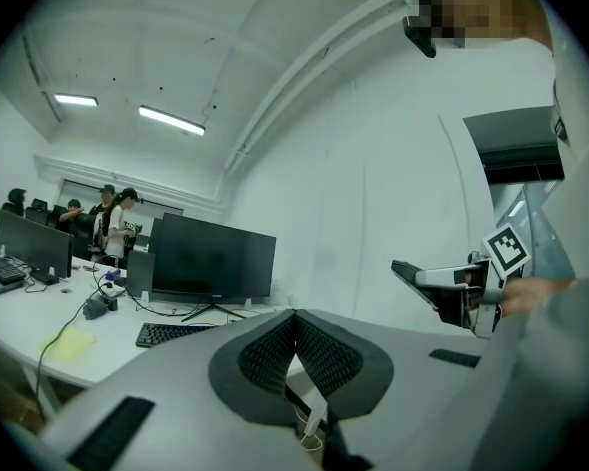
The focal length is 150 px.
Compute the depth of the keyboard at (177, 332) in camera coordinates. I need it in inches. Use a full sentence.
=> Seen from the camera, the keyboard at (177, 332) lies at a depth of 16 inches.
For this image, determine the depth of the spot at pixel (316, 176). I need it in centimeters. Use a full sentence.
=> The estimated depth of the spot at pixel (316, 176) from the camera is 116 centimeters.
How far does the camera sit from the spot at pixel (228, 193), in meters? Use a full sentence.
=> The spot at pixel (228, 193) appears at a camera distance of 3.22 meters.
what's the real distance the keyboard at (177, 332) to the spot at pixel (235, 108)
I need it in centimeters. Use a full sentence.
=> The spot at pixel (235, 108) lies at a distance from the keyboard at (177, 332) of about 294 centimeters.
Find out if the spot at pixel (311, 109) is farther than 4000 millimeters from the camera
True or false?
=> False.
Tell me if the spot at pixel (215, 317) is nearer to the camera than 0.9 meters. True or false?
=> True.
